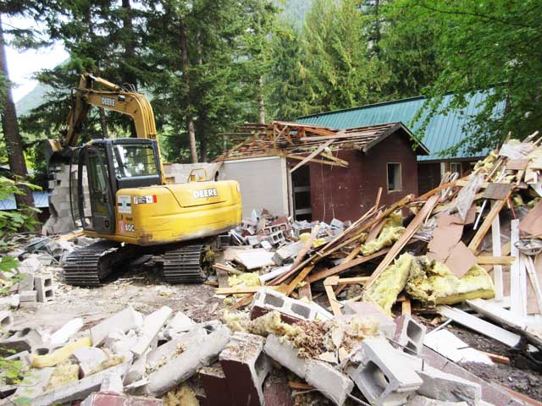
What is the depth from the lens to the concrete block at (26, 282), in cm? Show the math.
Edges: (26, 273), (26, 291)
Real span parallel to the image plane ≈ 32.6 cm
Span in pixels = 291 - 273 = 18 px
Focal length ≈ 350 px
Depth = focal length · real span / span in pixels = 350 · 32.6 / 18 = 633.9 cm
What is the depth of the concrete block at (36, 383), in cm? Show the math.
Edges: (15, 396), (54, 368)
Real span parallel to the image plane ≈ 43.8 cm
Span in pixels = √((54 - 15)² + (396 - 368)²) = 48 px
Depth = focal length · real span / span in pixels = 350 · 43.8 / 48 = 319.4 cm
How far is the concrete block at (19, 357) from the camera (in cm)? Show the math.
Edges: (7, 357), (29, 366)
Real span parallel to the image plane ≈ 25.0 cm
Span in pixels = √((29 - 7)² + (366 - 357)²) = 24 px
Depth = focal length · real span / span in pixels = 350 · 25.0 / 24 = 364.6 cm
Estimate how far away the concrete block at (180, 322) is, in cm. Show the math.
Edges: (172, 317), (189, 330)
Real span parallel to the image plane ≈ 28.6 cm
Span in pixels = √((189 - 172)² + (330 - 317)²) = 21 px
Depth = focal length · real span / span in pixels = 350 · 28.6 / 21 = 476.7 cm
